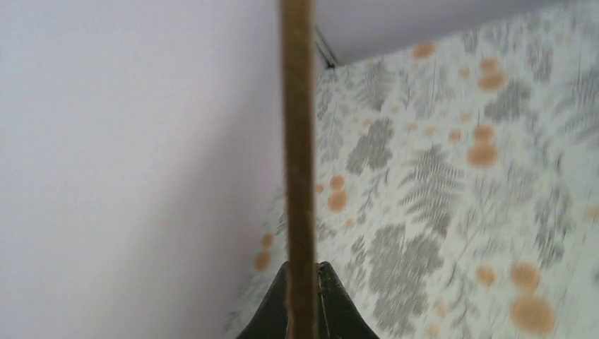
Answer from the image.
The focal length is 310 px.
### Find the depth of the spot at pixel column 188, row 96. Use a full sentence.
The distance between the lens and the spot at pixel column 188, row 96 is 498 millimetres.

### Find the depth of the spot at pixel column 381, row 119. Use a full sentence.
The distance between the lens and the spot at pixel column 381, row 119 is 595 millimetres.

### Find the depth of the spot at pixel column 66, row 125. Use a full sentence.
The distance between the lens and the spot at pixel column 66, row 125 is 362 millimetres.

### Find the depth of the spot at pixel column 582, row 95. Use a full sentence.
The distance between the lens and the spot at pixel column 582, row 95 is 411 millimetres.

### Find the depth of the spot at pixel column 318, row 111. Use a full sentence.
The distance between the lens and the spot at pixel column 318, row 111 is 719 millimetres.

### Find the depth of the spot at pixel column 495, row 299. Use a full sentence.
The distance between the lens and the spot at pixel column 495, row 299 is 348 millimetres.

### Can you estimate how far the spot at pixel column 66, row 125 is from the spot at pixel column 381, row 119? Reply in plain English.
Straight-line distance, the spot at pixel column 381, row 119 to the spot at pixel column 66, row 125: 499 millimetres.

